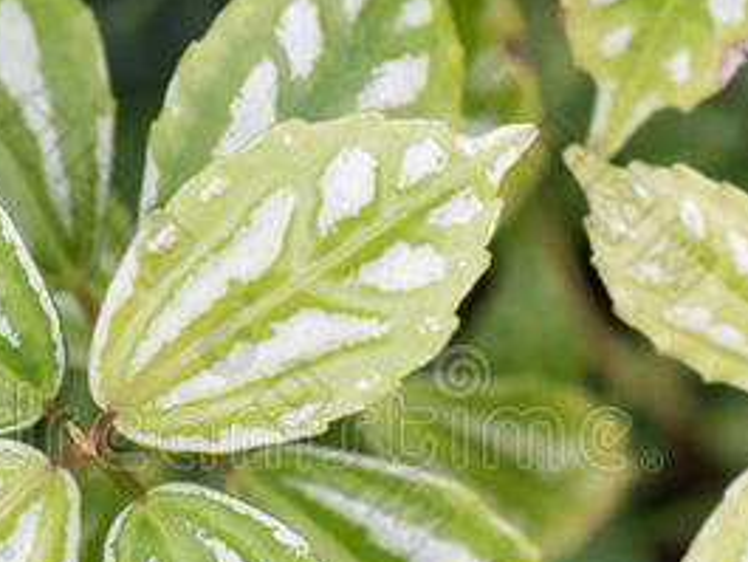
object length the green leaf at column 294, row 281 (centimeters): 6.7
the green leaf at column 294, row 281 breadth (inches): 1.5
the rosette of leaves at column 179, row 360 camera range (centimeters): 30.9
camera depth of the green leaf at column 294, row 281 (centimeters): 30.5
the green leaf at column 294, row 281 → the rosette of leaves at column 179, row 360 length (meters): 0.019
